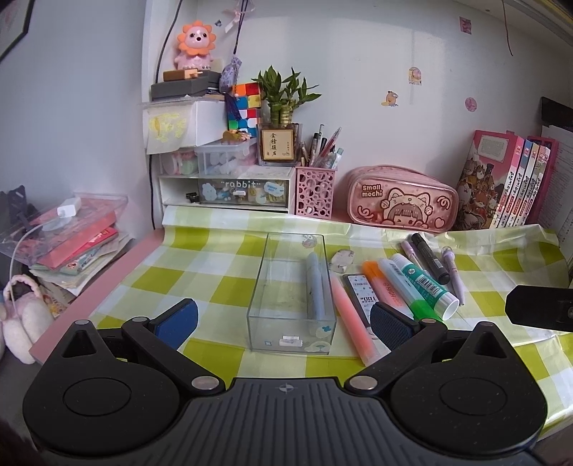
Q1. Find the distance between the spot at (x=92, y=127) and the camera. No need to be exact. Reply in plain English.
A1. The range from the camera to the spot at (x=92, y=127) is 0.50 meters.

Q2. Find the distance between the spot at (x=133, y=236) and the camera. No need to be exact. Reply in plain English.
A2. The range from the camera to the spot at (x=133, y=236) is 0.61 meters.

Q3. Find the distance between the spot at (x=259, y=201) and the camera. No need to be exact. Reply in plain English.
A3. The range from the camera to the spot at (x=259, y=201) is 0.41 meters.

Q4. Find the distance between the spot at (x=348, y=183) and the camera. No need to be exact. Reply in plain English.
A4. The range from the camera to the spot at (x=348, y=183) is 0.52 meters.

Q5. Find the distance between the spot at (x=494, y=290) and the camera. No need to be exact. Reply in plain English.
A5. The range from the camera to the spot at (x=494, y=290) is 0.30 meters.

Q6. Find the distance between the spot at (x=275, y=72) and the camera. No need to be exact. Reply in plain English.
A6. The range from the camera to the spot at (x=275, y=72) is 0.44 meters.

